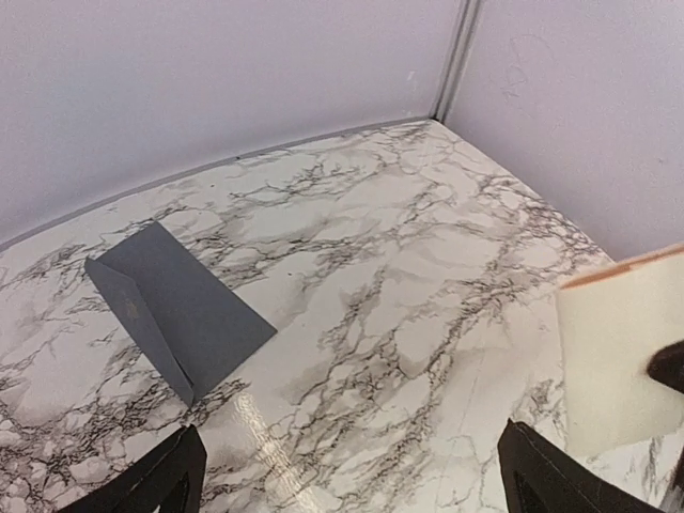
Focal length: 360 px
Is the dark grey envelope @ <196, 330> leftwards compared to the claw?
Yes
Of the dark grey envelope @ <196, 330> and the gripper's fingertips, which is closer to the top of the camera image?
The dark grey envelope @ <196, 330>
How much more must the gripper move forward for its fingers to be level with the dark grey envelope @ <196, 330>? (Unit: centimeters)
Approximately 20.0 cm
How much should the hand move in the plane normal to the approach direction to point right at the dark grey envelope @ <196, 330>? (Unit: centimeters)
14.7 cm left, then 10.3 cm down
